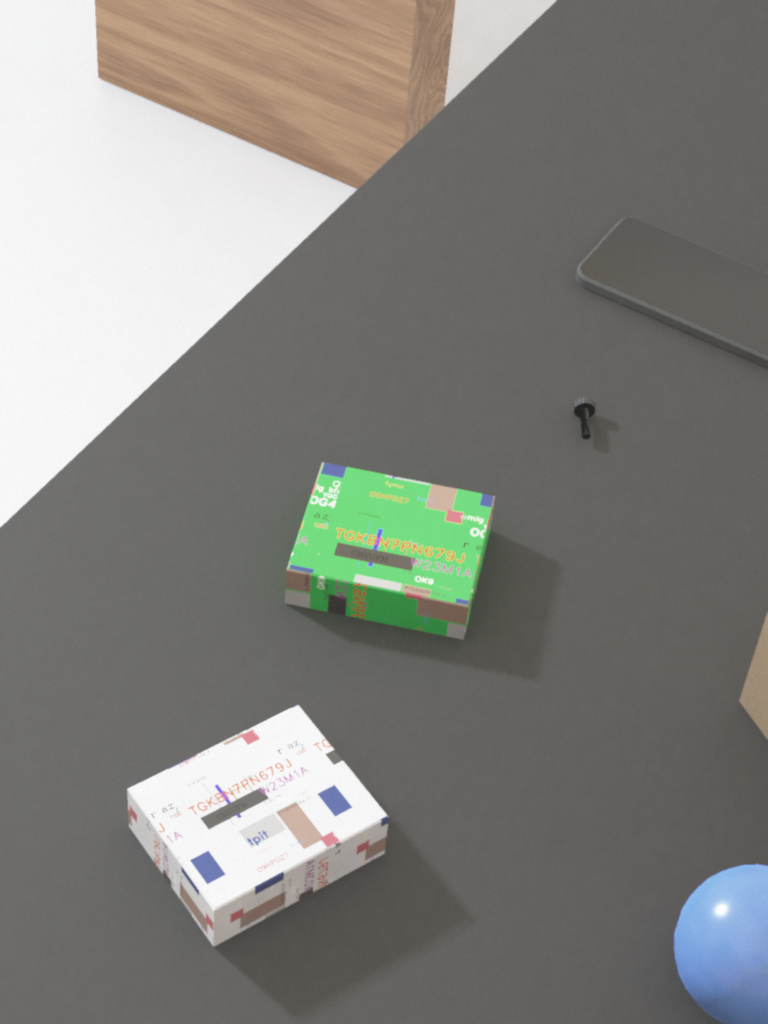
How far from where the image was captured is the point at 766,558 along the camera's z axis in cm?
100.9

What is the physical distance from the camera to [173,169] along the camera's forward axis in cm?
252.7

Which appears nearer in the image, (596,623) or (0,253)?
(596,623)

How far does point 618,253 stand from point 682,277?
0.133 feet

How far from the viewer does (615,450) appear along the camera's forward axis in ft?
3.464

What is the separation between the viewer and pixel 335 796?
85.4 centimetres

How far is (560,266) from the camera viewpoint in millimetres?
1159

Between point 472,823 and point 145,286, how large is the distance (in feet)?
5.151

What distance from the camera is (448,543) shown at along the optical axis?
96.6 centimetres

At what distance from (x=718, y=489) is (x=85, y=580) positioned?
0.333 m

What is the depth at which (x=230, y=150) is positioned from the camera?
8.406 ft

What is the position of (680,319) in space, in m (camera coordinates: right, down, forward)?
(0.168, -0.109, 1.122)

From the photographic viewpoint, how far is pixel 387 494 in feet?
3.237

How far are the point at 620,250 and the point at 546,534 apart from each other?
22.9cm

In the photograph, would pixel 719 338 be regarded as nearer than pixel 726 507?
No

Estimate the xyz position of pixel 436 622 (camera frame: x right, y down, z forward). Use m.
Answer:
(0.025, 0.053, 0.952)

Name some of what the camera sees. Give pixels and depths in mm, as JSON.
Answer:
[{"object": "bolt", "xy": [584, 413], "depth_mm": 1062}]

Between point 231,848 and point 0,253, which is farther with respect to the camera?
point 0,253
